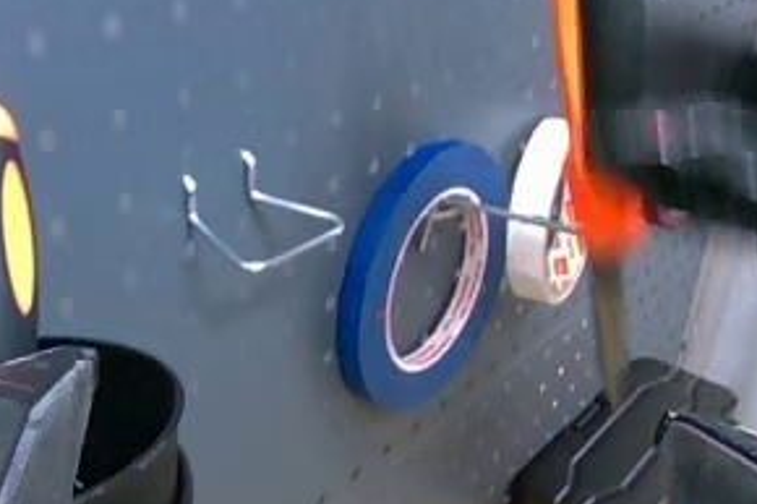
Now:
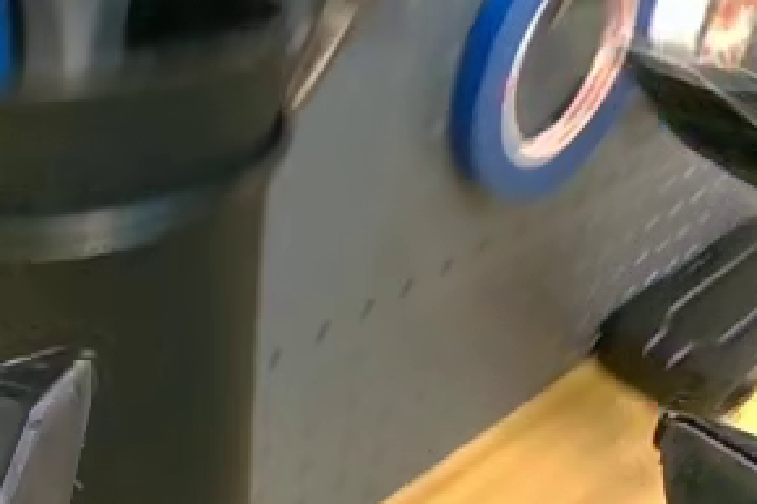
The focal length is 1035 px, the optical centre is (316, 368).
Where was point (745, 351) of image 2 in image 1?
[645, 494]
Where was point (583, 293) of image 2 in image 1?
[487, 464]
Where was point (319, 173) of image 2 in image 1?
[224, 423]
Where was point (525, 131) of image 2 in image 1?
[407, 347]
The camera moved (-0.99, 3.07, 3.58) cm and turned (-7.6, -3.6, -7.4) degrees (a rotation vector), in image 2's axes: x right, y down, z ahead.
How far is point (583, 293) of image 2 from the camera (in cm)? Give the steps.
Same point in image 1: (487, 464)
Lens distortion: small
With the camera's turn undone = (487, 464) rotated by (7.6, 3.6, 7.4) degrees = (548, 353)
Shift in y = 353 - 293 = 60 px
Pixels from centre = 353 - 368 = -15 px
Depth = (focal length * move down - pixels from centre * move ahead) / shift = (1035 * 3.07 - (-15) * 3.58) / 60 = (3177.45 - (-53.7)) / 60 = 3231.15 / 60 = 53.9 cm
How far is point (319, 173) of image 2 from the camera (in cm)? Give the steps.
Same point in image 1: (224, 423)
Lens distortion: small
With the camera's turn undone = (224, 423) rotated by (7.6, 3.6, 7.4) degrees = (292, 278)
Shift in y = 278 - 173 = 105 px
Pixels from centre = 278 - 368 = -90 px
Depth = (focal length * move down - pixels from centre * move ahead) / shift = (1035 * 3.07 - (-90) * 3.58) / 105 = (3177.45 - (-322.2)) / 105 = 3499.65 / 105 = 33.3 cm
